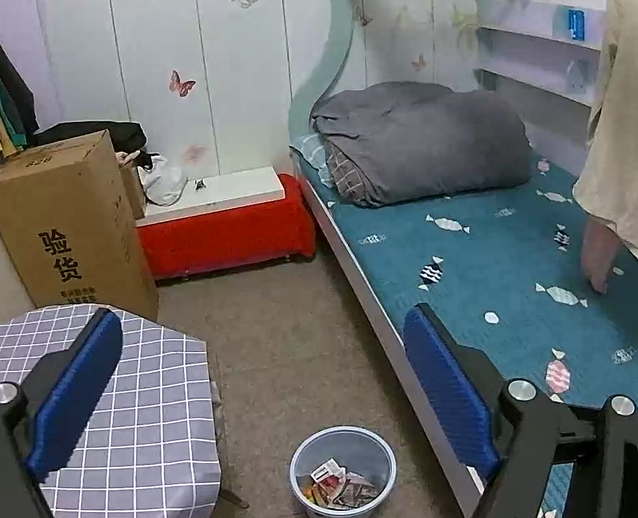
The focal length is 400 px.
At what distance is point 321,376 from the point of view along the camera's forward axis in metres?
1.405

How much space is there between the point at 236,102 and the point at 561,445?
75.90 inches

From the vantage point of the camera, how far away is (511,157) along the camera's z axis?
58.33 inches

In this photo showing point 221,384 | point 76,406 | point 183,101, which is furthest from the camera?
point 183,101

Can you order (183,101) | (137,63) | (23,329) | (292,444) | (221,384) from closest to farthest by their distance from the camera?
1. (23,329)
2. (292,444)
3. (221,384)
4. (137,63)
5. (183,101)

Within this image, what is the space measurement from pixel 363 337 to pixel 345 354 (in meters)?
0.109

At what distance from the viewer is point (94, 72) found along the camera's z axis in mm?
1485

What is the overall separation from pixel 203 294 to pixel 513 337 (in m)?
1.346

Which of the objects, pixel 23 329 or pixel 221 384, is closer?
pixel 23 329

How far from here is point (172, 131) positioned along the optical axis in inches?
69.36

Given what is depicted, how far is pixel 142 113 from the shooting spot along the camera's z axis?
1.669 meters

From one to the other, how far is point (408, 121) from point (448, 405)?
1551mm

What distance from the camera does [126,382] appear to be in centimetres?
54.2

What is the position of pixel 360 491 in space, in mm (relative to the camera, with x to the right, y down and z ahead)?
(126, 613, 919)

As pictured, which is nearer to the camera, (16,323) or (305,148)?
(16,323)

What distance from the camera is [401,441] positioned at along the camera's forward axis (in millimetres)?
1164

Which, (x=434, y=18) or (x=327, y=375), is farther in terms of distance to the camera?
(x=434, y=18)

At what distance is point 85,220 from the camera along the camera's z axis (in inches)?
46.09

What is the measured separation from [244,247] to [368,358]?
76.2cm

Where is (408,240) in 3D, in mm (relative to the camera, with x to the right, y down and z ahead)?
(301, -58, 1317)

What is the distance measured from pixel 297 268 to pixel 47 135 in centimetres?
132.2

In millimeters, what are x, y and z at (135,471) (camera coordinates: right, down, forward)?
(-219, 283, 422)

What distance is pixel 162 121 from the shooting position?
1718mm
